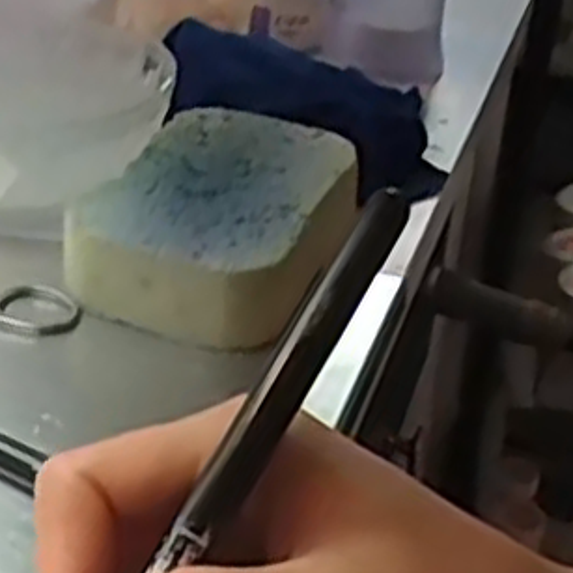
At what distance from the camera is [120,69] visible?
485 mm

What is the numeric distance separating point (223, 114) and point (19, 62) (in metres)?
0.098

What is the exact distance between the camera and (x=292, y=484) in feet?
0.740

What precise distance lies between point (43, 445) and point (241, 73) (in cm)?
21.7

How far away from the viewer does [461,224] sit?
71.2cm

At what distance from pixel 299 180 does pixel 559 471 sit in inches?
27.74

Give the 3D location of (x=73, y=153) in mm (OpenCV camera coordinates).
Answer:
(-78, -48, 418)

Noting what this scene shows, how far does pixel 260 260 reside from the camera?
367mm

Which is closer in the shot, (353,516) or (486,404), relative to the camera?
(353,516)

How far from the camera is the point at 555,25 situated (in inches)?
38.16

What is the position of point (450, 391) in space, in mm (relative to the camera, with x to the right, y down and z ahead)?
(125, 79, 904)

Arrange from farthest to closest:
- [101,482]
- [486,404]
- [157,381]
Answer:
[486,404] > [157,381] > [101,482]

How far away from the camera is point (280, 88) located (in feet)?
1.594

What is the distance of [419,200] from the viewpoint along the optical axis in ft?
1.602

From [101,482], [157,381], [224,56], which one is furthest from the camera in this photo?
[224,56]

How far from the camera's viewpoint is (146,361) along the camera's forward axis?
0.375 m

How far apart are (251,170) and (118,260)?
7.7 cm

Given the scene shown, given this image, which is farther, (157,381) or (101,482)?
(157,381)

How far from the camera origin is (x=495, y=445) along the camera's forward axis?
0.937 meters

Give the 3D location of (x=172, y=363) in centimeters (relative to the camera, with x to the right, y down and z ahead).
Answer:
(-3.7, 2.5, 37.5)

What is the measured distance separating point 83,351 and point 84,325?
0.011 metres

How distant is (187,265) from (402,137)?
166 mm
